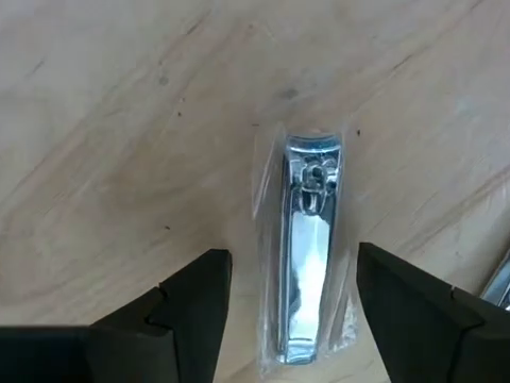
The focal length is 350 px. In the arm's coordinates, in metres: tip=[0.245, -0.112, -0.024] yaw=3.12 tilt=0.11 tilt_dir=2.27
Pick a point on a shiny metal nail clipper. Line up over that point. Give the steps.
Shiny metal nail clipper: pixel (312, 154)
Where the gripper would land: (289, 255)
Offset right in the image ≈ 0.003 m
Offset up in the image ≈ 0.037 m
Image right, in the arm's axes = (cos(yaw), sin(yaw)) = (cos(3.12), sin(3.12)) = (-1.000, 0.022)
Image up, in the arm's axes = (-sin(yaw), cos(yaw)) = (-0.022, -1.000)
Move = offset right · image right + offset up · image up = 0.003 · (-1.000, 0.022) + 0.037 · (-0.022, -1.000) = (-0.004, -0.037) m
Goal = tip + move = (0.245, -0.112) + (-0.004, -0.037) = (0.241, -0.149) m
Distance to move = √((-0.004)² + (-0.037)²) = 0.037 m
Lined up before moving (within 0.02 m)? 0.037 ≥ 0.02, so no
